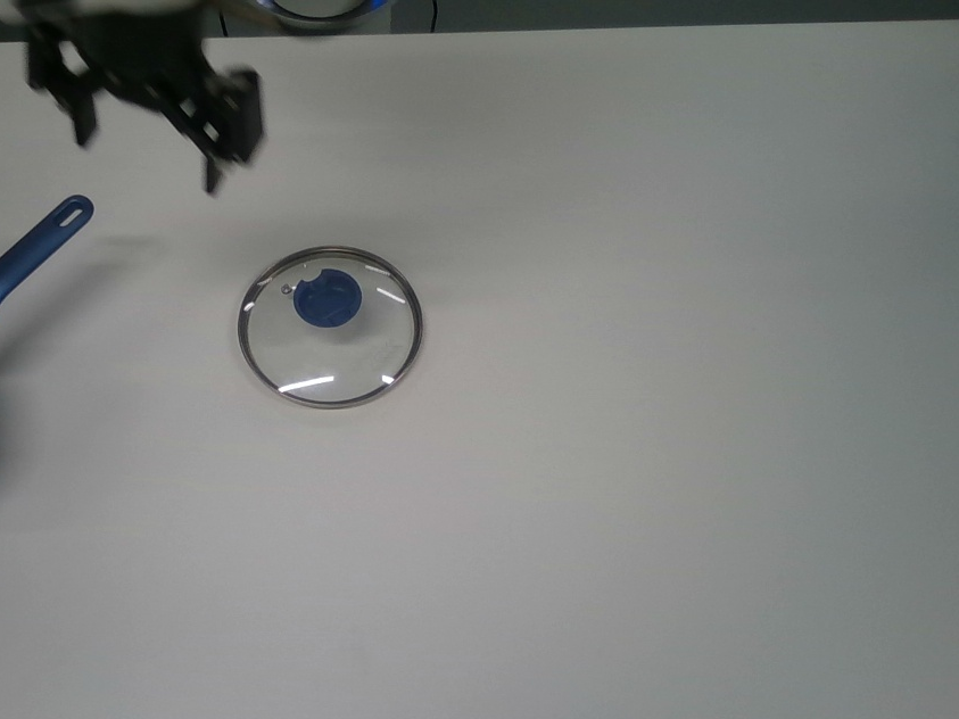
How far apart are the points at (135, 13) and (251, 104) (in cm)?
10.0
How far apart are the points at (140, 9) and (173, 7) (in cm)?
1.8
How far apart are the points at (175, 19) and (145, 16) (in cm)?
1.9
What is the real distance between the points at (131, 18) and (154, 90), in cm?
6.7
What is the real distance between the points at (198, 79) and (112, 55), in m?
0.06
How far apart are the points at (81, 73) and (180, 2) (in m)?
0.12
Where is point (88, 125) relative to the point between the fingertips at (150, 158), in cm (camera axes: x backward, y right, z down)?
1.0, -4.0, -2.0
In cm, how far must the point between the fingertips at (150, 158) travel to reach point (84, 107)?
5.3
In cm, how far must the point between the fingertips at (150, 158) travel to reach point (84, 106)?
5.3
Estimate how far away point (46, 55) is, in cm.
62.4
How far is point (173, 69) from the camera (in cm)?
60.0
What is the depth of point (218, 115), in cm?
65.0
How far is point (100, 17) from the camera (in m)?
0.55
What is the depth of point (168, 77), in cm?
60.6
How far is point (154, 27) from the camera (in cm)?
55.2
